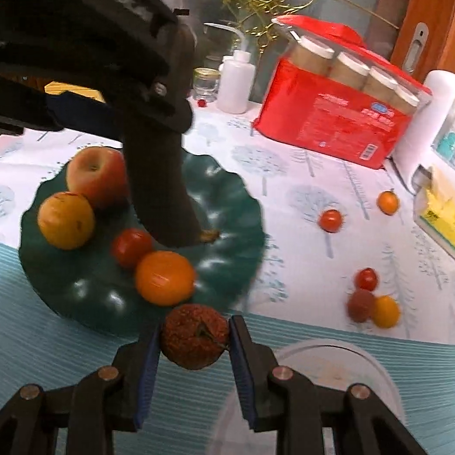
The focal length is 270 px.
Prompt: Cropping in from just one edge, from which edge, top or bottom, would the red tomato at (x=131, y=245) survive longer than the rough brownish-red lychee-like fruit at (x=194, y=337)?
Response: bottom

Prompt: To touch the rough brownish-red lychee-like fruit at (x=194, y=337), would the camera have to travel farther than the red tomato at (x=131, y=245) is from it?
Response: no

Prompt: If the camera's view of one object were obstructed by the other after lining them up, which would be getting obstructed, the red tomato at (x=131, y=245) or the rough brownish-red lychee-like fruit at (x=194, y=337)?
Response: the red tomato

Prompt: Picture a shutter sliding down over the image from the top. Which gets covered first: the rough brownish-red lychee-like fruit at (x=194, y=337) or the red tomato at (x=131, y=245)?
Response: the red tomato

